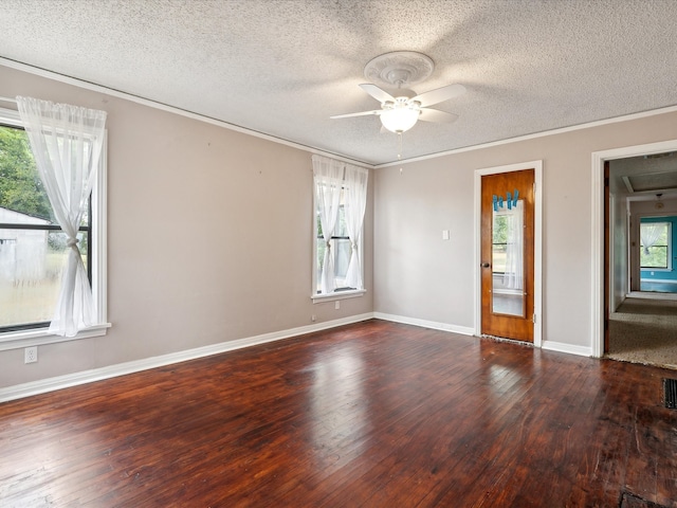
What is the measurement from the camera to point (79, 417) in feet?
8.36

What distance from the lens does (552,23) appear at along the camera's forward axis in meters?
2.30

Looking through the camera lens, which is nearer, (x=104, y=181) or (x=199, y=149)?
(x=104, y=181)

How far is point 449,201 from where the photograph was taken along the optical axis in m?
5.30

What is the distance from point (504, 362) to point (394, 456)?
7.56ft

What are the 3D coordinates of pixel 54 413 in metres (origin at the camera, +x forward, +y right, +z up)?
(2.60, -2.10, -1.18)

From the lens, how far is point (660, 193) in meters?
8.89

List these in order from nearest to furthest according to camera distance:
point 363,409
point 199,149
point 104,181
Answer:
point 363,409, point 104,181, point 199,149

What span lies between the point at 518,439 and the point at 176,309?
3.30m

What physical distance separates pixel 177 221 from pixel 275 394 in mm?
2087

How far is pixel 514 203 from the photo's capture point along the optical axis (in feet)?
15.4

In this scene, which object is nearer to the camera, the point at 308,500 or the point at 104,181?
the point at 308,500

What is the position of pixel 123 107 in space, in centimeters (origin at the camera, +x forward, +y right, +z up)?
(339, -207, 141)

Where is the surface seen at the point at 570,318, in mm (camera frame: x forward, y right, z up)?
(4250, 2799, -771)

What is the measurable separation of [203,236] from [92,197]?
1.09 metres

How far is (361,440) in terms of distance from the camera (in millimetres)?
2256

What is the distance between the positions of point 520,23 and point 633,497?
109 inches

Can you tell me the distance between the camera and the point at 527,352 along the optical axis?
4.21 metres

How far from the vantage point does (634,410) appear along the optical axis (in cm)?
271

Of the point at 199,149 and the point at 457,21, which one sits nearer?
the point at 457,21

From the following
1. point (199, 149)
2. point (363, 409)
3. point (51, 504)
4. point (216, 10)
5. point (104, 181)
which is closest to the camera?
point (51, 504)

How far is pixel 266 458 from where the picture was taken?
2064 mm

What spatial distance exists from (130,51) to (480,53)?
2640mm
